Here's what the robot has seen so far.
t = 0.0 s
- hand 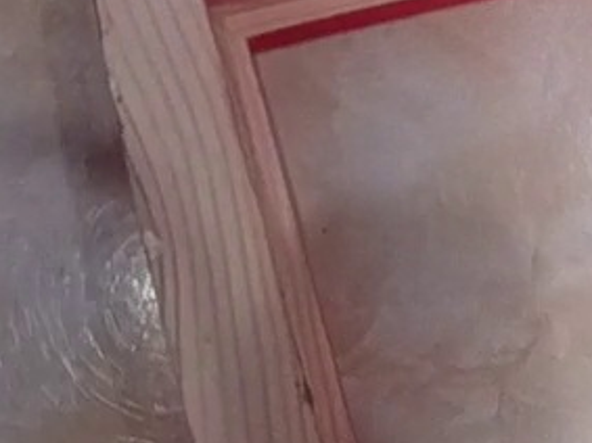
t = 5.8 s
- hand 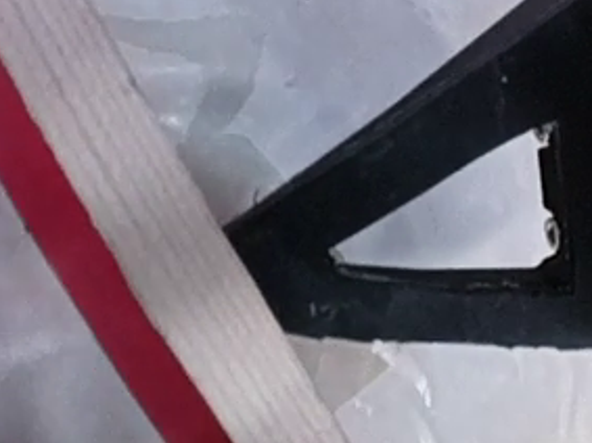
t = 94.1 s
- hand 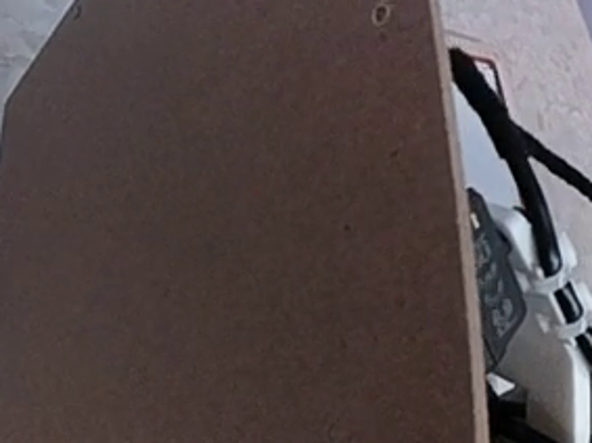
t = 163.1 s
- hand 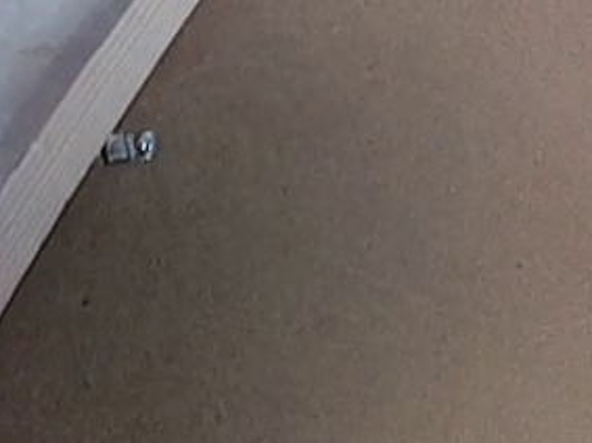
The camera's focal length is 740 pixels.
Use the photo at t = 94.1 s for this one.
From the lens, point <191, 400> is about 15.1 centimeters away.
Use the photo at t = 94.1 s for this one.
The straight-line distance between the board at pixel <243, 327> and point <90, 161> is 11.4 centimeters.
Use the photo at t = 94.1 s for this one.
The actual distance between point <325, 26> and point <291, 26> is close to 1.2 centimeters.
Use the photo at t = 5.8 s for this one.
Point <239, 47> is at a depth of 13.0 centimeters.
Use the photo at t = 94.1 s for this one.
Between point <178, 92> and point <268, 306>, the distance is 7.1 centimeters.
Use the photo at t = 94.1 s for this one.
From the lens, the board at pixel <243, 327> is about 13.9 centimeters away.
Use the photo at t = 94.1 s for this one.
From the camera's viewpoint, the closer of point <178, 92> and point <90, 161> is point <178, 92>.
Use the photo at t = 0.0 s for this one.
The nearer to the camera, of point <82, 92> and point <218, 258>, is point <218, 258>.
